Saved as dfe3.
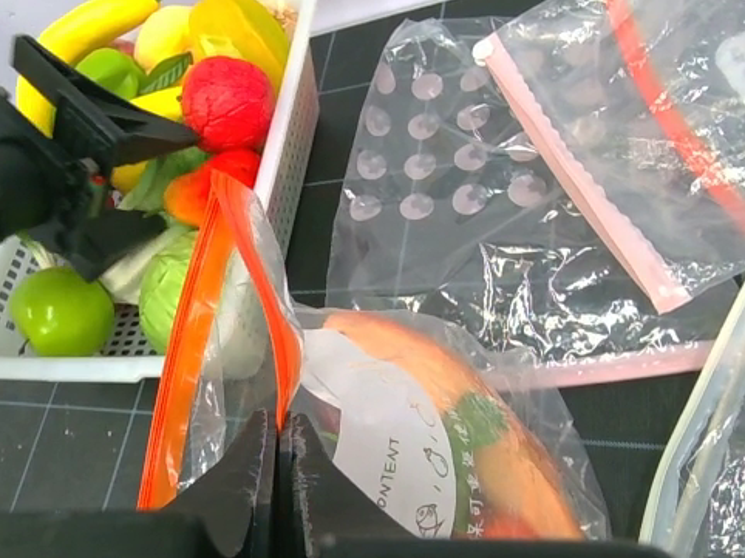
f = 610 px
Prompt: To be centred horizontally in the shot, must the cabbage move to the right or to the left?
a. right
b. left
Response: a

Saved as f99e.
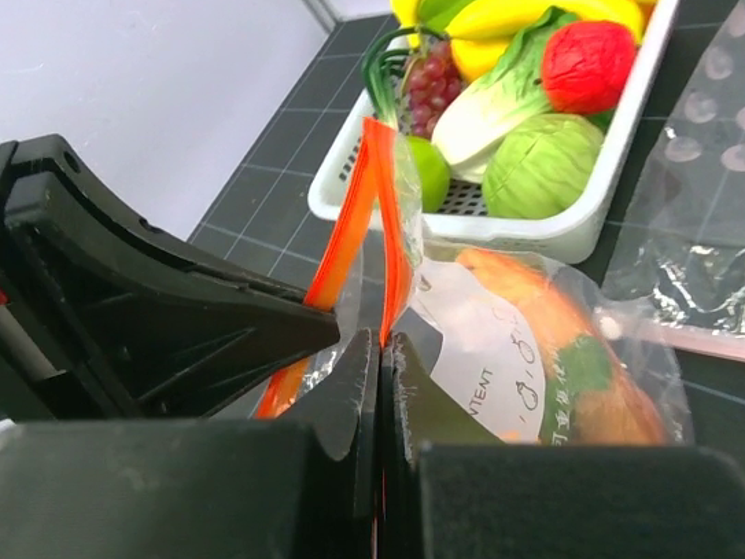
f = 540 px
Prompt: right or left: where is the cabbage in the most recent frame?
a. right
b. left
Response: a

